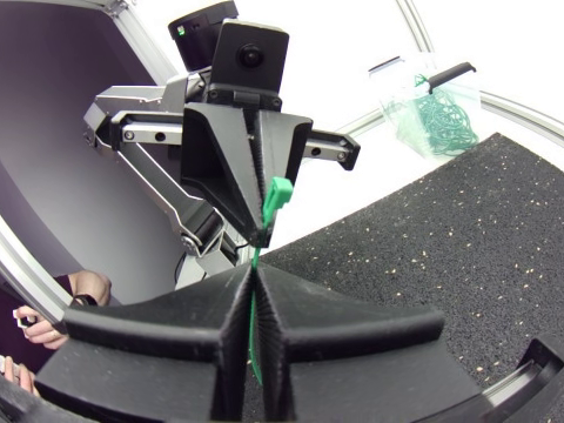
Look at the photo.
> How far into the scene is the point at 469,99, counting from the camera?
It's 0.382 metres away.
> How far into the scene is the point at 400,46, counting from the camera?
It's 0.653 metres away.
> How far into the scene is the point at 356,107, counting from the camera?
It's 0.760 metres away.
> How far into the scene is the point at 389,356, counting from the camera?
It's 0.039 metres away.
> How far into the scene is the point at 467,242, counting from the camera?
It's 0.300 metres away.
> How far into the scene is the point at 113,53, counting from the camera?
It's 2.008 metres away.
